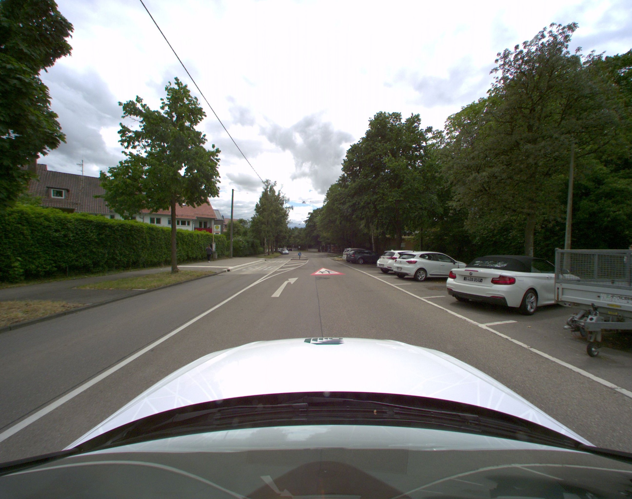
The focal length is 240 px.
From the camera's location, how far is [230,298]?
7393 mm

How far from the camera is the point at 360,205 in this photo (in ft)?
68.0

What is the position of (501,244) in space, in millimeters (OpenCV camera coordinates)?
(13682, -227, 17874)

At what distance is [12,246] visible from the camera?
28.3ft

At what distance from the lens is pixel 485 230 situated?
707 inches

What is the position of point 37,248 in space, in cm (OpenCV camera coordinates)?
(-1124, 3, 938)

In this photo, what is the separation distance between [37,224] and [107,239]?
10.5 ft

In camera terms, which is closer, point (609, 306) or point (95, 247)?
point (609, 306)

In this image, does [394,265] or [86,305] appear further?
[394,265]

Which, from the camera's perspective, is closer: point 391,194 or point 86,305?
point 86,305

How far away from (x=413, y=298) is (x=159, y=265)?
17744 mm

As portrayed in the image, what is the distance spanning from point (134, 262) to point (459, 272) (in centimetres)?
1798

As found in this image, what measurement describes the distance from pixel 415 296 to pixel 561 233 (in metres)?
12.1

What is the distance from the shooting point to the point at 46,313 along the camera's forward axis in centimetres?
535

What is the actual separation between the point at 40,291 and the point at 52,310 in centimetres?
364

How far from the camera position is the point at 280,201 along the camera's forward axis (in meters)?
46.3

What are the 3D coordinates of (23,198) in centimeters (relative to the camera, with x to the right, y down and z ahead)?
(-728, -119, 579)

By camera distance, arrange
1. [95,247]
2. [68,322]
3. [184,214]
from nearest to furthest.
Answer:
[68,322], [95,247], [184,214]

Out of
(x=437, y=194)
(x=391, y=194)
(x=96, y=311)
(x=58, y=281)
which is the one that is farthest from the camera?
(x=437, y=194)

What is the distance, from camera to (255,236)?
145 feet

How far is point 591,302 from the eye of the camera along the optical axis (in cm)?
393

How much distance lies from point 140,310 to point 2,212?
3.34 meters

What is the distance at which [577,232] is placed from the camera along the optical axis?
42.4ft
